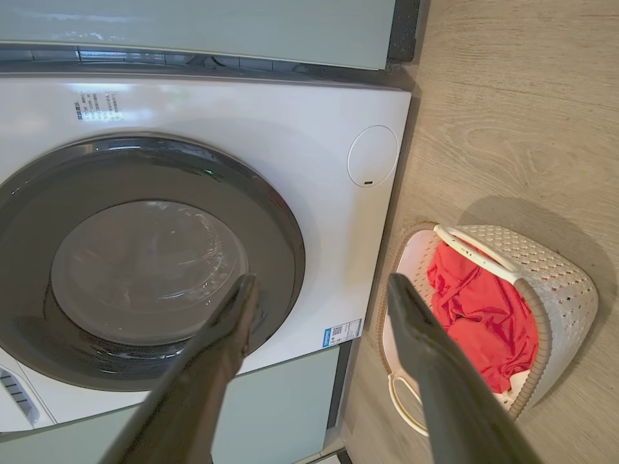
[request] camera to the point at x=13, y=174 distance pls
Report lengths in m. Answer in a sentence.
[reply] The range from the camera to the point at x=13, y=174 is 0.391 meters.
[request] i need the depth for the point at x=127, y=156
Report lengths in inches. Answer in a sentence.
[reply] The depth of the point at x=127, y=156 is 16.0 inches.
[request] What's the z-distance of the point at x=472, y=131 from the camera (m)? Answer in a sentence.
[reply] The distance between the lens and the point at x=472, y=131 is 0.491 meters.
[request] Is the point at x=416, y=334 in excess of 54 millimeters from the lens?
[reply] yes
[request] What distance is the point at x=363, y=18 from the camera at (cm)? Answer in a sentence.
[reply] Looking through the camera, the point at x=363, y=18 is about 48.4 centimeters away.
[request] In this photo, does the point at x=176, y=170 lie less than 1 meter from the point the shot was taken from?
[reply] yes
